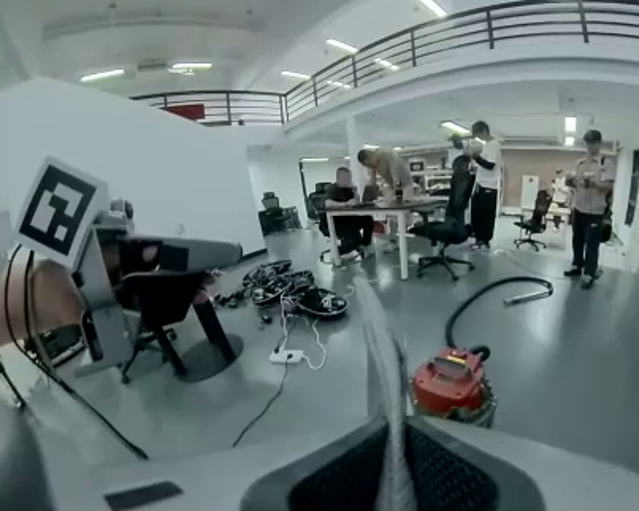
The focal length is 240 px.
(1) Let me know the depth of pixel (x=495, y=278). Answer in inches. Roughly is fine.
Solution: 79 in
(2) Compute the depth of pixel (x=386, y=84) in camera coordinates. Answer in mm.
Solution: 3752 mm
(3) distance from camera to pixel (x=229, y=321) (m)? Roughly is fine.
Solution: 2.38 m
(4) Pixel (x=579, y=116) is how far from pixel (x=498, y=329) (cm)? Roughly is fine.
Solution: 479 cm
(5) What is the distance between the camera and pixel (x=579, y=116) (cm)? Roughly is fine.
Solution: 249 cm
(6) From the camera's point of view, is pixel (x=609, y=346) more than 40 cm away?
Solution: yes
